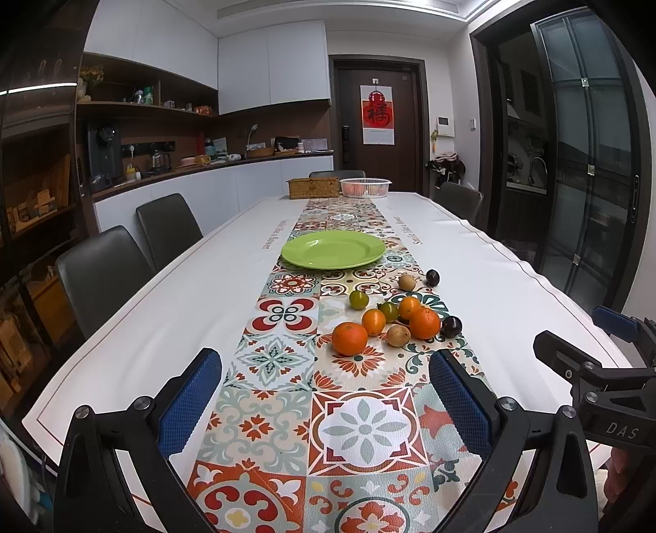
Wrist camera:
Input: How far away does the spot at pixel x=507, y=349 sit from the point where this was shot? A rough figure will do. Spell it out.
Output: two hundred fifty-five millimetres
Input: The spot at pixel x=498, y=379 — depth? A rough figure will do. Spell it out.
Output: two hundred eighteen millimetres
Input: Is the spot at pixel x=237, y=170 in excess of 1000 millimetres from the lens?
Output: yes
